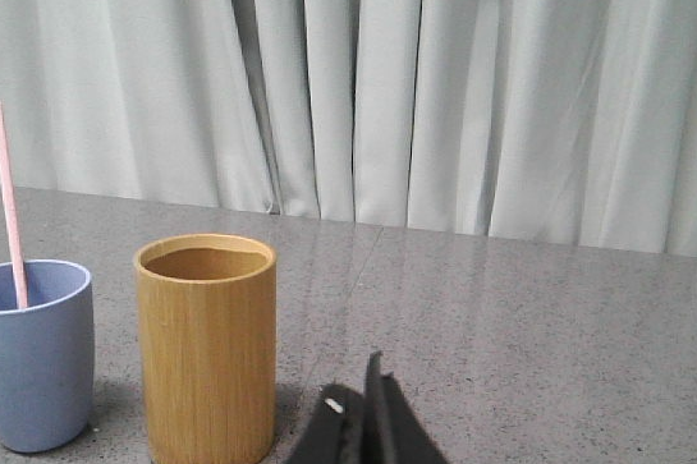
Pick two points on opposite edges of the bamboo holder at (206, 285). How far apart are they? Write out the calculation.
Real size ≈ 7.7 cm
Edge pixels: (142, 357), (275, 357)
Size in the image = 275 - 142 = 133 px
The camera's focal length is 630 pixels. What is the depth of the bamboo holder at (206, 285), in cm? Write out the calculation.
Depth = focal length · real size / size in the image = 630 · 7.7 / 133 = 36.5 cm
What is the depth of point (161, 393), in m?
0.367
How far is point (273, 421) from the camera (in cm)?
40.9
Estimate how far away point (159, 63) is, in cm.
82.8
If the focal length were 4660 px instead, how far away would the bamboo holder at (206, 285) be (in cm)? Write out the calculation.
Depth = focal length · real size / size in the image = 4660 · 7.7 / 133 = 269.8 cm
